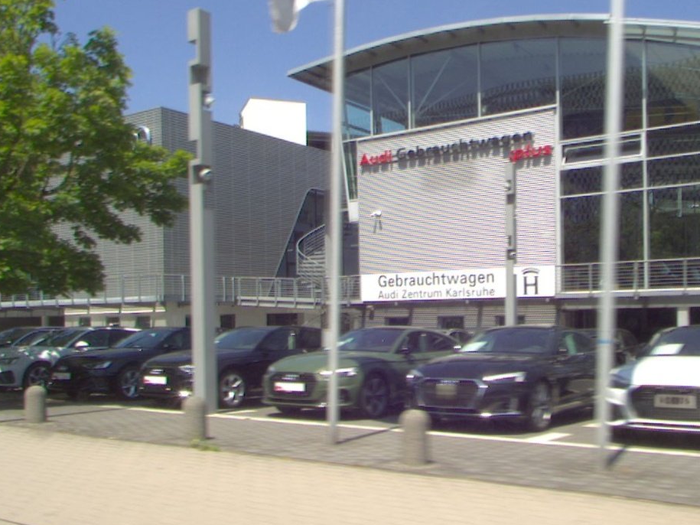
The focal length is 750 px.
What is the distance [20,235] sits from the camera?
12448 mm

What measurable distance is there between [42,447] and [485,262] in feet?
68.7

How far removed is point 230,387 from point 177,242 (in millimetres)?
27333

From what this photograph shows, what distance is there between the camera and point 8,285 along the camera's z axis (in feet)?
41.6

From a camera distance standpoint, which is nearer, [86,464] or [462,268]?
[86,464]

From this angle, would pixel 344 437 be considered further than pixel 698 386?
Yes

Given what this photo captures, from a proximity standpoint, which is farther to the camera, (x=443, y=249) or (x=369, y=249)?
(x=369, y=249)

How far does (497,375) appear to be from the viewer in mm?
9117

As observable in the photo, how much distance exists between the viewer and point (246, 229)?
43052 mm

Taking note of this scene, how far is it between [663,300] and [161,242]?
2489 centimetres

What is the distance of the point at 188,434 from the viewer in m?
8.32

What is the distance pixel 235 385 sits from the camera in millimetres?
12940

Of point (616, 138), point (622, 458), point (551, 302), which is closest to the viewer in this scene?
point (616, 138)

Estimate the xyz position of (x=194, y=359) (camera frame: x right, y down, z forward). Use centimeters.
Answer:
(-234, 143, 1164)

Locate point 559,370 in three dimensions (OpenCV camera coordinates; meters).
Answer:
(2.83, 1.39, 9.83)

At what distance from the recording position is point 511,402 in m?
8.99

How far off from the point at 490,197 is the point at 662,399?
20.2 m

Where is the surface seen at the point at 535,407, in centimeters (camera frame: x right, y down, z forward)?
(232, 174, 912)

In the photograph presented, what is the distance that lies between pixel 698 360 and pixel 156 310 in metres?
33.8

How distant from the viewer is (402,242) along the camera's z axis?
2982cm

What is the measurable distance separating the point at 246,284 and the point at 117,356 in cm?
2849

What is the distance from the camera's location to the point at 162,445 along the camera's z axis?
819 cm

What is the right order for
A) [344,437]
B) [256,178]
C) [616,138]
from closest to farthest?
[616,138] < [344,437] < [256,178]
